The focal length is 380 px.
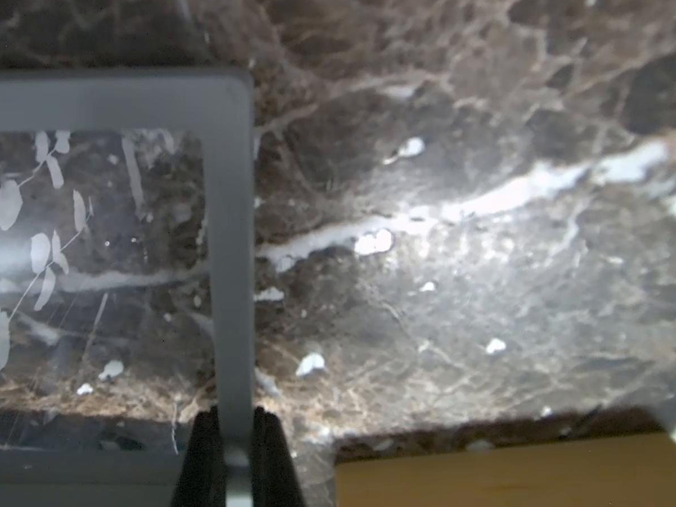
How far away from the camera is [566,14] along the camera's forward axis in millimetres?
73

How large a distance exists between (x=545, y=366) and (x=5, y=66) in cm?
13.8

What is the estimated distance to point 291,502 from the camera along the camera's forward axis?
0.070 metres

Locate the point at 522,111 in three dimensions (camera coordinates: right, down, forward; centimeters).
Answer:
(3.3, -2.6, 8.0)

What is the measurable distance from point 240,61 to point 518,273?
2.92 inches

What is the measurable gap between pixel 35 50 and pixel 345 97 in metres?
0.061

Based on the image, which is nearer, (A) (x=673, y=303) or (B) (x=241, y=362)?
(B) (x=241, y=362)

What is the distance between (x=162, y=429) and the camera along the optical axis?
0.351 feet

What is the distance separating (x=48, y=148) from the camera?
0.067m

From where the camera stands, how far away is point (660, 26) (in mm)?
77

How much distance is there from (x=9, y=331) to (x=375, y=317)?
0.311 feet

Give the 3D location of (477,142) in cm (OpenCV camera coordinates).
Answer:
(2.6, -2.1, 8.1)

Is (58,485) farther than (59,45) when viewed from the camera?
Yes

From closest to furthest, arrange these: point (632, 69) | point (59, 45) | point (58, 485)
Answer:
1. point (59, 45)
2. point (632, 69)
3. point (58, 485)

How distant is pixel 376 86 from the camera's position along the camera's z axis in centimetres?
7.3

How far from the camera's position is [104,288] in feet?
0.274

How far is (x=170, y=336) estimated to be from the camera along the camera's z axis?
0.093 meters
